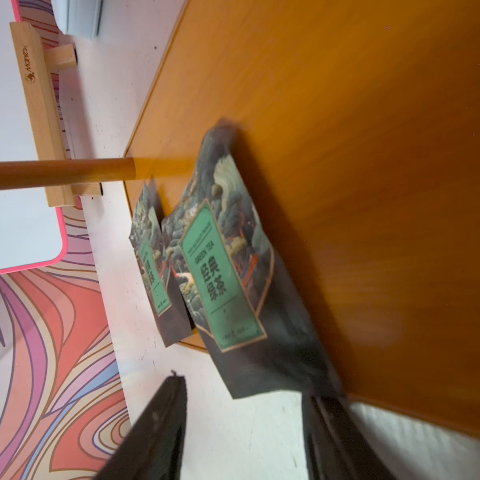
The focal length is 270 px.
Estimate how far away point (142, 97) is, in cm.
18.3
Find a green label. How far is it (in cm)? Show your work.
Position in the image: (237, 329)
Opposite edges: (190, 224), (243, 344)
Size in the image = sqrt((243 - 190)^2 + (344 - 224)^2) = 131 px
Physical size: about 5.0 cm
Distance from the camera = focal length * physical size / size in the image = 270 * 5.0 / 131 = 10.3 cm
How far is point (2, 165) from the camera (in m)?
0.151
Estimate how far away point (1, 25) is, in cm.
31.2
